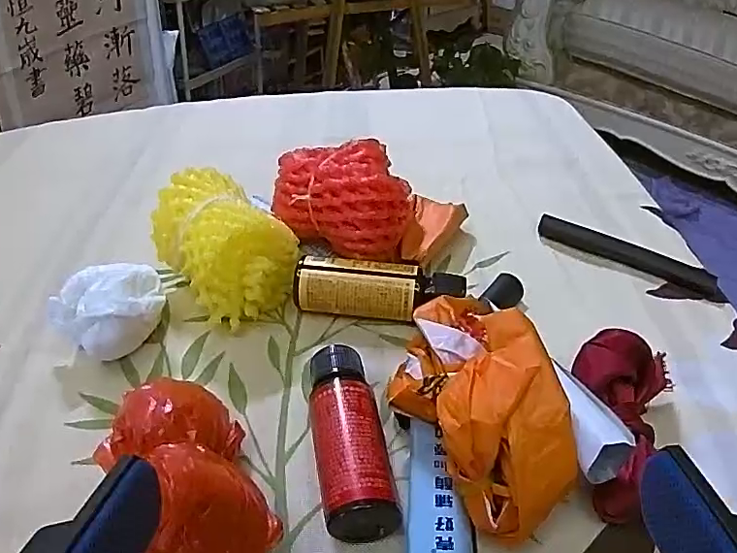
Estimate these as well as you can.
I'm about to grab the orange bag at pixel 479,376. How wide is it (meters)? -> 0.039 meters
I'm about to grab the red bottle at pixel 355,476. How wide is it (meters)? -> 0.023 meters
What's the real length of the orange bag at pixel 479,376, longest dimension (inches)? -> 3.0 inches
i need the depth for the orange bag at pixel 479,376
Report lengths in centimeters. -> 17.3 centimeters
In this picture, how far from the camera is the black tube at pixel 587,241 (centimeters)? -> 29.1 centimeters
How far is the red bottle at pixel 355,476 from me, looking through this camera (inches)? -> 6.9 inches
